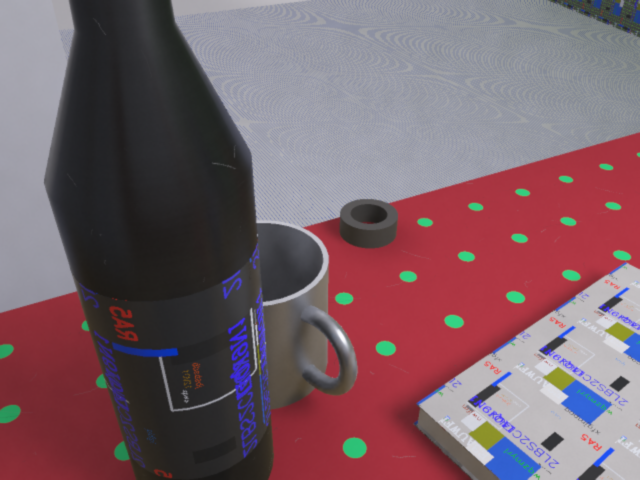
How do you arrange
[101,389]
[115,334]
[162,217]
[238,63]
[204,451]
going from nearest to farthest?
[162,217] → [115,334] → [204,451] → [101,389] → [238,63]

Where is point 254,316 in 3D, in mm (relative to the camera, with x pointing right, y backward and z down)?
(-28, -248, 33)

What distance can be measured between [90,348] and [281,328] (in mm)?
158

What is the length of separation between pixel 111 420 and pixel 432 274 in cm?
25.7

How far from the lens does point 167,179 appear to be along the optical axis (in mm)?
189

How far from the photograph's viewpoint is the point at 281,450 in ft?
1.086

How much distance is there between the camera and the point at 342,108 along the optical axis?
2947 mm

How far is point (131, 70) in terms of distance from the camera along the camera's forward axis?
180mm

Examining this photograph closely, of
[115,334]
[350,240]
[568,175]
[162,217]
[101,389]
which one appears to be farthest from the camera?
[568,175]

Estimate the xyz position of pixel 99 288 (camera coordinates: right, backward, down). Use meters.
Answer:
(-0.080, -0.210, 0.018)

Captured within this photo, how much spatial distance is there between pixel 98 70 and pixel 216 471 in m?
0.188

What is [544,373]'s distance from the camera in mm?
354

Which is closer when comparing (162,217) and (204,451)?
(162,217)

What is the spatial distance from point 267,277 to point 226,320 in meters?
0.168

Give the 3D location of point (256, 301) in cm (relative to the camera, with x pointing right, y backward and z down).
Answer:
(-2.7, -24.7, 2.6)

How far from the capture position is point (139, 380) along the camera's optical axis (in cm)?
23.5

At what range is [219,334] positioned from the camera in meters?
0.230

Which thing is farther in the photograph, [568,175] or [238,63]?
[238,63]

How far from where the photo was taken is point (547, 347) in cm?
37.1

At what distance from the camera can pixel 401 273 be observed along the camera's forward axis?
464mm

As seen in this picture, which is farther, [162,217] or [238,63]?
[238,63]

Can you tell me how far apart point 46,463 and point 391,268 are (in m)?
0.275

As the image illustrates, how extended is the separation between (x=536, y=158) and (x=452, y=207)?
2134 millimetres
